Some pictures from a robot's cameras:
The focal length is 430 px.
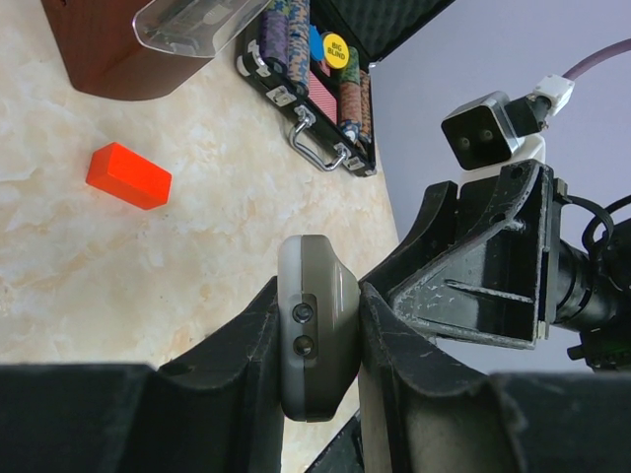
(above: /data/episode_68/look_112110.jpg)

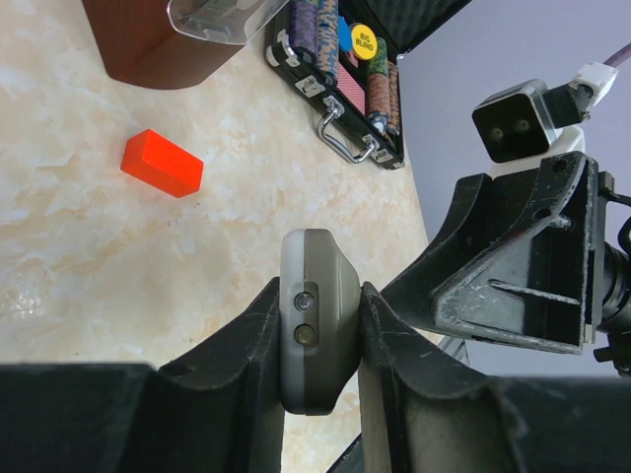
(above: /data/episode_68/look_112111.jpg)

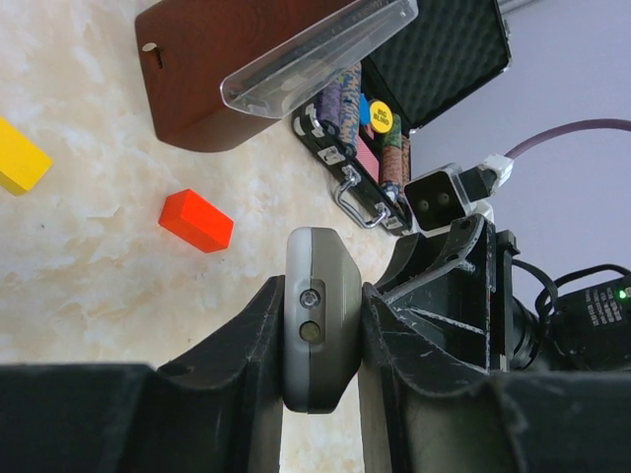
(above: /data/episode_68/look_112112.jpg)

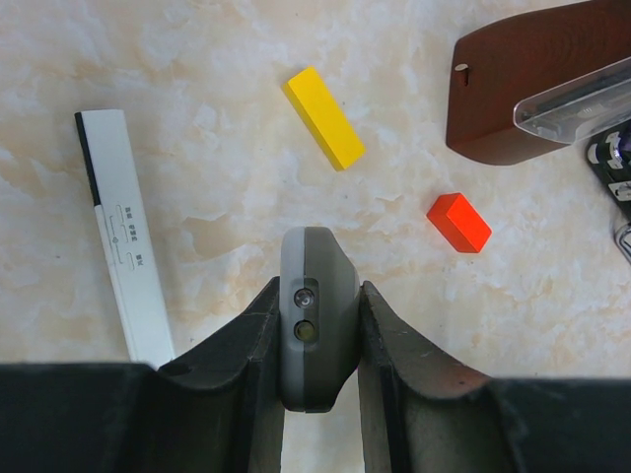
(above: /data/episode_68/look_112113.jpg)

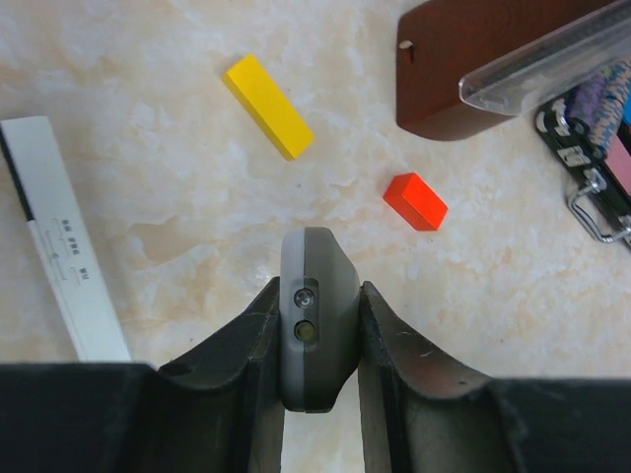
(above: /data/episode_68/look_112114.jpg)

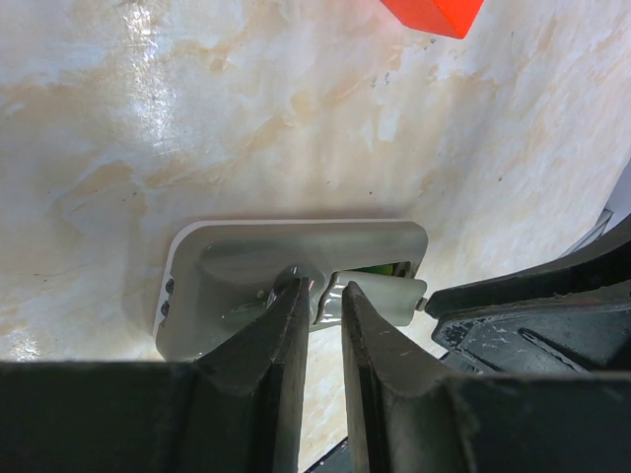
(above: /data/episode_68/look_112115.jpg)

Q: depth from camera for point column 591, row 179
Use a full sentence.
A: The picture puts point column 591, row 179 at a depth of 48.2 centimeters.
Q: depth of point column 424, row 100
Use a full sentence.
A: As far as I can tell, point column 424, row 100 is 18.5 centimeters from the camera.
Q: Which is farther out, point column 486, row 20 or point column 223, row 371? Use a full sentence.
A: Depth comparison of point column 486, row 20 and point column 223, row 371: the farther is point column 486, row 20.
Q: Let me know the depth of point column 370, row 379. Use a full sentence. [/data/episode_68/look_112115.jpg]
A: The z-distance from the camera to point column 370, row 379 is 6.9 centimeters.
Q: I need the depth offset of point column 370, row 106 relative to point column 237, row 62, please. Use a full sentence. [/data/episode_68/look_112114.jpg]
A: The depth of point column 370, row 106 exceeds that of point column 237, row 62 by 5.9 centimeters.
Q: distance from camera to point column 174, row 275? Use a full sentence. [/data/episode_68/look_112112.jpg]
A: Relative to the camera, point column 174, row 275 sits at a depth of 31.8 centimeters.
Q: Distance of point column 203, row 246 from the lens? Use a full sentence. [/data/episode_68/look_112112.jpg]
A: From where the picture was taken, point column 203, row 246 is about 33.9 centimeters away.
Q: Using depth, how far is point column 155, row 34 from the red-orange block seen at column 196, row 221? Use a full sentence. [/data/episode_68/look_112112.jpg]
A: Taking depth into account, point column 155, row 34 and the red-orange block seen at column 196, row 221 are 14.6 centimeters apart.
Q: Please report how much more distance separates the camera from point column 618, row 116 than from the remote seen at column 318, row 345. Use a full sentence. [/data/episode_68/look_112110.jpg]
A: The depth of point column 618, row 116 exceeds that of the remote seen at column 318, row 345 by 55.8 centimeters.
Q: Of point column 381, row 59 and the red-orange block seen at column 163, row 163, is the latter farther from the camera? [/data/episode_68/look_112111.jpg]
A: No.
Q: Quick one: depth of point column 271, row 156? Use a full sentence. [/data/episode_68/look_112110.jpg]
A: Relative to the camera, point column 271, row 156 sits at a depth of 49.7 centimeters.
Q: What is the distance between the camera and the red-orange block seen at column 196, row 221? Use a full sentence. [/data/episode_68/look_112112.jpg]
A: Seen from the camera, the red-orange block seen at column 196, row 221 lies at a depth of 31.4 centimeters.
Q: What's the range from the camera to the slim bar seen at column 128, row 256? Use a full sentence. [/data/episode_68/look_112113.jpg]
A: The scene depth at the slim bar seen at column 128, row 256 is 23.9 centimeters.
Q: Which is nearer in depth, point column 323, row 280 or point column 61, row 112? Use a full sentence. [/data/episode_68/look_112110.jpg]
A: Comparing point column 323, row 280 with point column 61, row 112, the nearer to the camera is point column 323, row 280.
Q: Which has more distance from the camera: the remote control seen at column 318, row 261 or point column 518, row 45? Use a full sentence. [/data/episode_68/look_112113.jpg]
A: Of point column 518, row 45 and the remote control seen at column 318, row 261, the one sitting further away is point column 518, row 45.
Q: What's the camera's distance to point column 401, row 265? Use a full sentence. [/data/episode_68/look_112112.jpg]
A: In camera coordinates, point column 401, row 265 has a depth of 27.9 centimeters.
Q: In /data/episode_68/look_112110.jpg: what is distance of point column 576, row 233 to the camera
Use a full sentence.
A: From the lens, point column 576, row 233 is about 71.0 centimeters away.
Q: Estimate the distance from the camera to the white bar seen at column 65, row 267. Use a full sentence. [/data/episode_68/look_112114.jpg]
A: From where the picture was taken, the white bar seen at column 65, row 267 is about 22.5 centimeters away.
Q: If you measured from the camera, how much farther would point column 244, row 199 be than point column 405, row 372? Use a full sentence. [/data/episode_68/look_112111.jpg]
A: Subtracting the depth of point column 405, row 372 from that of point column 244, row 199 gives 32.5 centimeters.
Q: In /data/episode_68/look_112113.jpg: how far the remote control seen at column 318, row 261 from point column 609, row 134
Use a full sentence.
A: Taking depth into account, the remote control seen at column 318, row 261 and point column 609, row 134 are 47.5 centimeters apart.
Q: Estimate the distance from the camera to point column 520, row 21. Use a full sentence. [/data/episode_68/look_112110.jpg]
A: The estimated depth of point column 520, row 21 from the camera is 71.6 centimeters.
